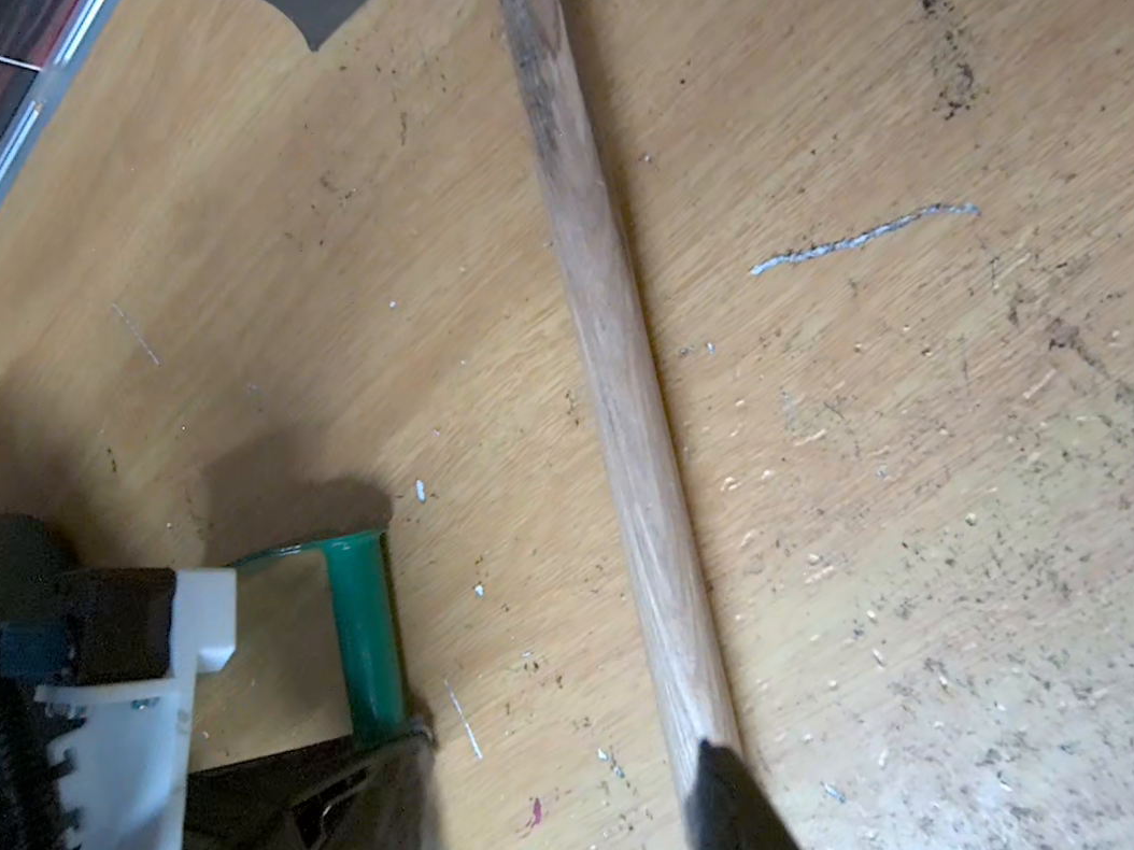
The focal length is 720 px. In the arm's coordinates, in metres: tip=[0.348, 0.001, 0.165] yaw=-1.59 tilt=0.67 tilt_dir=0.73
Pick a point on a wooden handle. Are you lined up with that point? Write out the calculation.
Wooden handle: at (694, 705)
Going straight down, the gripper lands at: (542, 791)
Offset right in the image ≈ -0.020 m (measured parallel to the ground, though from here the point appears right of the landing spot)
Offset up in the image ≈ -0.043 m (measured parallel to the ground, though from here the point appears above the landing spot)
Image right, in the arm's axes = (cos(yaw), sin(yaw)) = (cos(-1.59), sin(-1.59)) = (-0.019, -1.000)
Image up, in the arm's axes = (-sin(yaw), cos(yaw)) = (1.000, -0.019)
Move = offset right × image right + offset up × image up = -0.020 × (-0.019, -1.000) + (-0.043) × (1.000, -0.019) = (-0.043, 0.021) m
Goal = tip + move = (0.348, 0.001) + (-0.043, 0.021) = (0.305, 0.022) m
Length of the move = √((-0.043)² + 0.021²) = 0.048 m
Lined up (within 0.02 m)? 0.048 ≥ 0.02, so no
